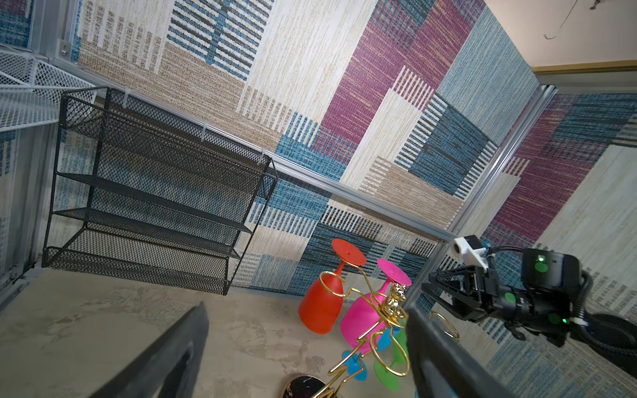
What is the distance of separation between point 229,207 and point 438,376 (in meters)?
0.55

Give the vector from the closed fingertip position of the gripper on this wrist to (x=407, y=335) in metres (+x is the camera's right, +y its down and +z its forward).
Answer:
(0.047, 0.010, 0.008)

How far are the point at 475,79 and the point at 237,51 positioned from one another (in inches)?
26.54

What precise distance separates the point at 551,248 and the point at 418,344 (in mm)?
876

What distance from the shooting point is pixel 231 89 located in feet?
1.61

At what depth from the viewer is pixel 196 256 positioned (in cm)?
57.9

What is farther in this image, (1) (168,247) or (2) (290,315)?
(2) (290,315)

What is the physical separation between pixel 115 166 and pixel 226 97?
0.27m

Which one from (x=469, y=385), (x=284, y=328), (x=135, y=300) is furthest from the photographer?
(x=284, y=328)

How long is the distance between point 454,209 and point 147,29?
41.18 inches

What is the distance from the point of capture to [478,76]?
2.158 ft

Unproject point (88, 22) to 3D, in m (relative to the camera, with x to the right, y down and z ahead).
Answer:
(-0.381, -0.280, 0.390)

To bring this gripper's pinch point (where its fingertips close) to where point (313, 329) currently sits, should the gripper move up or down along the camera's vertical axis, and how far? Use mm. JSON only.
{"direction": "down", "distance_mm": 209}

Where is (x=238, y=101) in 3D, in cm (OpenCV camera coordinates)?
(-15.2, -19.2, 50.6)

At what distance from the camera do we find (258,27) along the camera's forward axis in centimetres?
46.1

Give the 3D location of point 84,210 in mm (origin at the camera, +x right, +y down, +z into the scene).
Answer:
(-449, 35, 452)

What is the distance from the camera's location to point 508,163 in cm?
80.3

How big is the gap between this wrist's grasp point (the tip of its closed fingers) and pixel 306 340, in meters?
0.61

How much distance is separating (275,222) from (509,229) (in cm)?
78.0

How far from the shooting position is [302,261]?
0.74 m

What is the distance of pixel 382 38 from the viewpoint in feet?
1.75

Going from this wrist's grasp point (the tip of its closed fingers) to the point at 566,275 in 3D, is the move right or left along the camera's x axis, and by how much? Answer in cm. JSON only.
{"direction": "right", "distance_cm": 42.0}

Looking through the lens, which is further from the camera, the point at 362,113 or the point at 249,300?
the point at 249,300

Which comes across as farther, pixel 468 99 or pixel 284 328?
pixel 468 99

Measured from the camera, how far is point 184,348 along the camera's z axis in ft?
0.24

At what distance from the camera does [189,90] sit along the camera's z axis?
472 millimetres

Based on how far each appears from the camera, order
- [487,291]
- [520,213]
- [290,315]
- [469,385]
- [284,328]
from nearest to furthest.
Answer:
[469,385], [487,291], [284,328], [290,315], [520,213]
